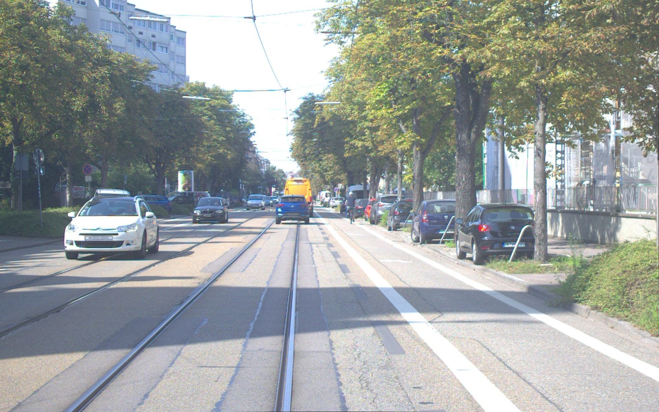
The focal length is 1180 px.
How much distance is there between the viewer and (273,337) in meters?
12.6

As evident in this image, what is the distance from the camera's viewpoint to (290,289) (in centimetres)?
1917

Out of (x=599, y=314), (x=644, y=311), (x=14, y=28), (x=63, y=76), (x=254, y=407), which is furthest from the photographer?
(x=63, y=76)

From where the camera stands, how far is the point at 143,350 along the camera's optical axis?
37.9 ft

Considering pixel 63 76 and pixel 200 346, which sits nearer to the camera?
pixel 200 346

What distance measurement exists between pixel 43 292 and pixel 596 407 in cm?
1163

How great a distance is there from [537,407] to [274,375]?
2.34 meters

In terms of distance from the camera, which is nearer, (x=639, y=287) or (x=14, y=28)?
(x=639, y=287)

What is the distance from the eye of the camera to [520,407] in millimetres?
8691

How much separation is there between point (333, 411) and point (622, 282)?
26.9ft

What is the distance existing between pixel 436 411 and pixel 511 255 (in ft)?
63.5

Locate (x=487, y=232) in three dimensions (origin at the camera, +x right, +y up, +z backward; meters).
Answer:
(3.74, -0.71, -27.44)

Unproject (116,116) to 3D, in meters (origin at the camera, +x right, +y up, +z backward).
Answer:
(-9.45, 3.79, -52.82)

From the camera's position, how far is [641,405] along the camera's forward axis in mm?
8905

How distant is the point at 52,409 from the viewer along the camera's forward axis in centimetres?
834

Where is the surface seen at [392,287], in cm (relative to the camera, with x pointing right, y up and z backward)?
(111, -143, -1993)

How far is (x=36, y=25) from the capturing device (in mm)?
43616

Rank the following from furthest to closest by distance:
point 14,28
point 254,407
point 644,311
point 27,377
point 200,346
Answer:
point 14,28 > point 644,311 > point 200,346 > point 27,377 > point 254,407

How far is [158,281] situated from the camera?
67.6ft

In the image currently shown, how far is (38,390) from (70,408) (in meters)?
0.85

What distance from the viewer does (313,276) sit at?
22.4 metres

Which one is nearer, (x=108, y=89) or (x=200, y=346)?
(x=200, y=346)

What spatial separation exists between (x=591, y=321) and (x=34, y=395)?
8.71 metres
